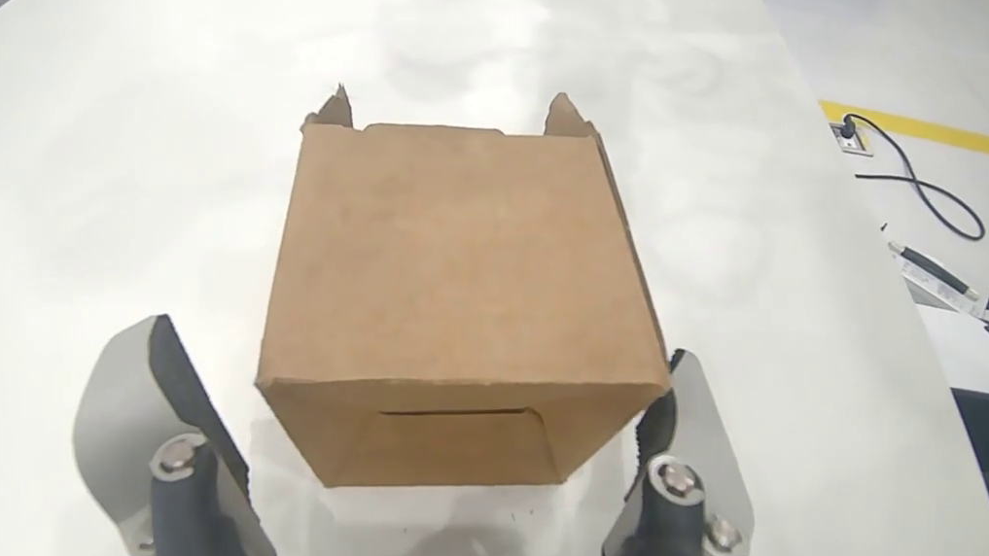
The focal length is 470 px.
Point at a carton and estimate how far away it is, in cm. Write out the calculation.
Location: (452, 250)
Opposite edges: (266, 321), (645, 280)
Apparent span = √((645 - 266)² + (321 - 280)²) = 381 px
Actual span ≈ 8.1 cm
Depth = focal length × actual span / apparent span = 470 × 8.1 / 381 = 10.0 cm
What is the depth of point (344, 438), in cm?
11.5
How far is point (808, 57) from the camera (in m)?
1.438
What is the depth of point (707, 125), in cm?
27.4
